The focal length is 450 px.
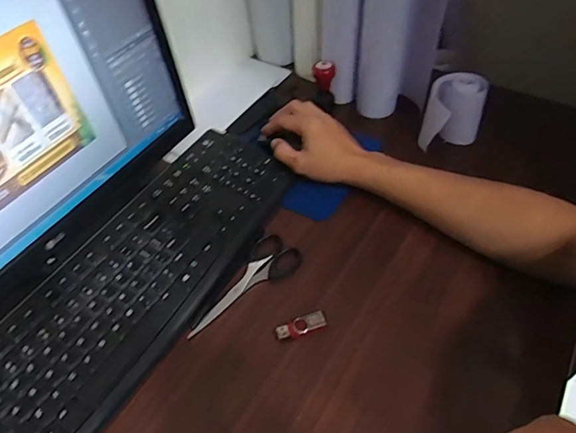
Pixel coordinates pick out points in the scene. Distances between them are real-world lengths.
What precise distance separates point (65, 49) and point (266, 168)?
27.2 centimetres

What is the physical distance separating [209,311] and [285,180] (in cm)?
19.9

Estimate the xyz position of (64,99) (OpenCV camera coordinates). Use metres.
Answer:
(-0.205, -0.107, 0.409)

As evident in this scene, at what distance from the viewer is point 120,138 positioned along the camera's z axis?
1.565ft

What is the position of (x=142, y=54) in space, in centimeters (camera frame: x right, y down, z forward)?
(-15.3, -17.1, 47.1)

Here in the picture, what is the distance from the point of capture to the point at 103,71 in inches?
17.06

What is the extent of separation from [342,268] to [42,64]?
1.154 feet

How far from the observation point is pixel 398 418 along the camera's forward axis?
16.89 inches

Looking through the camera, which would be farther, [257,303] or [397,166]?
[397,166]

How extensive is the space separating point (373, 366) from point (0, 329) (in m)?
0.38

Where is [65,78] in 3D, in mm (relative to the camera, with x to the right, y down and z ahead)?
(-200, -124, 402)

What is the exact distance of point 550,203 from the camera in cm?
46.1

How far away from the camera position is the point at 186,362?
0.45 meters

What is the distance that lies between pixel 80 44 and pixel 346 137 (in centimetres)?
32.2

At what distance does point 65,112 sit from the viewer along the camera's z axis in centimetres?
41.4

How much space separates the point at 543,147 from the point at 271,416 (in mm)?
1112

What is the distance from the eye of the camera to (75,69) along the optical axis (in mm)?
409

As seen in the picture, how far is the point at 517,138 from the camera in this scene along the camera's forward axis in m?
1.13

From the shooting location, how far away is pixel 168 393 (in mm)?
436

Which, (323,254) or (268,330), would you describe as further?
(323,254)

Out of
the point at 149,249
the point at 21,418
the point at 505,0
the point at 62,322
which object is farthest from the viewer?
the point at 505,0

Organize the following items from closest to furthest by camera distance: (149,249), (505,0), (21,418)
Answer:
(21,418) < (149,249) < (505,0)

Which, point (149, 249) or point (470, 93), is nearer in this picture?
point (149, 249)
